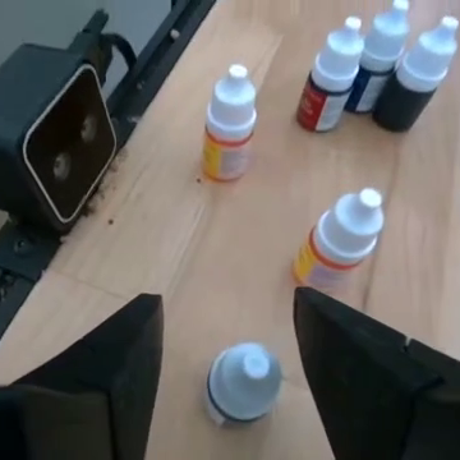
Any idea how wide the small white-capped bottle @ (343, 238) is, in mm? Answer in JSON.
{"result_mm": 17}
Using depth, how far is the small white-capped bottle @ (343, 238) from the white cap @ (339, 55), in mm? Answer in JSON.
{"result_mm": 80}
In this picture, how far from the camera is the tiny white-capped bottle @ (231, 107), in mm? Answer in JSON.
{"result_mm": 142}
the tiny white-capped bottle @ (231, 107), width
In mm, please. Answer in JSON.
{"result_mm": 18}
